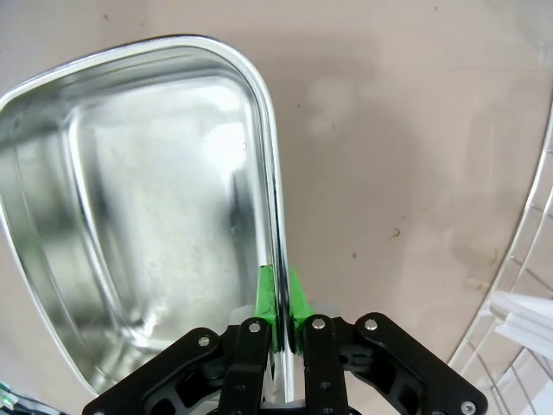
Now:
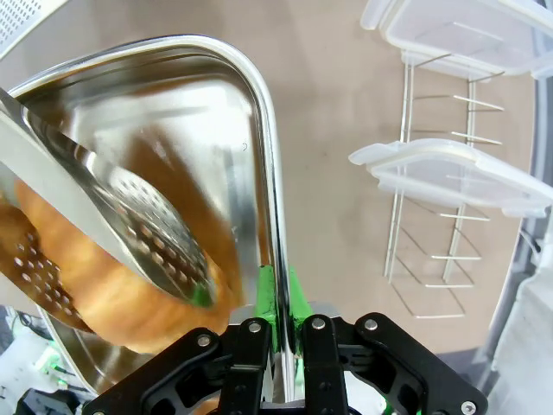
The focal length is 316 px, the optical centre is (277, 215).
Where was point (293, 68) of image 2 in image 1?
[366, 38]
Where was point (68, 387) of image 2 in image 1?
[15, 406]
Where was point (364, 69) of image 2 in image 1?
[500, 76]
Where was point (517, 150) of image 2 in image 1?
out of view
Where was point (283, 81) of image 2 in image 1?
[340, 64]
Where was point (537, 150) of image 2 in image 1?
out of view
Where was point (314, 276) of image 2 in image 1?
hidden
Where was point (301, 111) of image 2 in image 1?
[370, 141]
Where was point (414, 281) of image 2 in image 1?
hidden
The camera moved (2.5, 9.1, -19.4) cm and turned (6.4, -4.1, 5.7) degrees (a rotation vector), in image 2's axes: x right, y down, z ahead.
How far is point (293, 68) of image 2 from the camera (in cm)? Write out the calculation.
Same point in image 1: (366, 38)
Lens distortion: too large to triangulate
Depth ≈ 32.6 cm
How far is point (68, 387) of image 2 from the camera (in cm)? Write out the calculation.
Same point in image 1: (15, 406)
Lens distortion: too large to triangulate
Depth ≈ 61.8 cm
